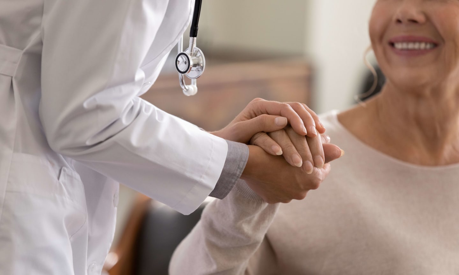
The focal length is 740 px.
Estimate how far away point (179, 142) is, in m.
0.974
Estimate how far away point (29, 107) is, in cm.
97.5
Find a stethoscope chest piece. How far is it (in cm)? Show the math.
Position in the image: (191, 63)
Opposite edges: (175, 65), (205, 61)
Size in pixels = sqrt((205 - 175)**2 + (65 - 61)**2) = 30 px
Real size ~ 4.5 cm
Distance = focal length * real size / size in pixels = 740 * 4.5 / 30 = 111.0 cm
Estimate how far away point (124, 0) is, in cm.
90.7
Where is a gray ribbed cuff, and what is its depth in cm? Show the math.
Position in the image: (231, 169)
Opposite edges: (218, 198), (242, 143)
Size in pixels = sqrt((242 - 218)**2 + (198 - 143)**2) = 60 px
Real size ~ 8.3 cm
Distance = focal length * real size / size in pixels = 740 * 8.3 / 60 = 102.4 cm
